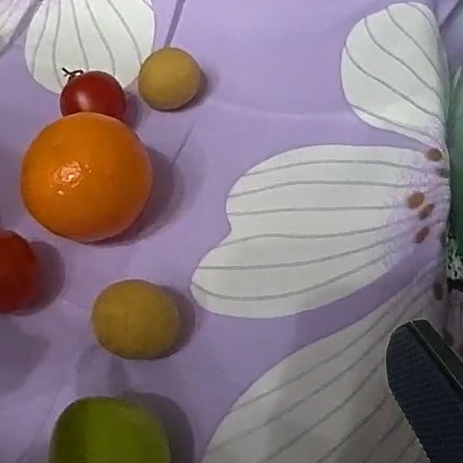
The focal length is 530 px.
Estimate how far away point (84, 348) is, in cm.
16.9
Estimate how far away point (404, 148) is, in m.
0.18
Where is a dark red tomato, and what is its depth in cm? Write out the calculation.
Location: (2, 262)
Endpoints: (0, 230), (0, 313)
Size in pixels = 313 - 230 = 83 px
Physical size ≈ 2.8 cm
Depth = focal length × physical size / size in pixels = 530 × 2.8 / 83 = 17.9 cm
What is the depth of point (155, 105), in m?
0.23
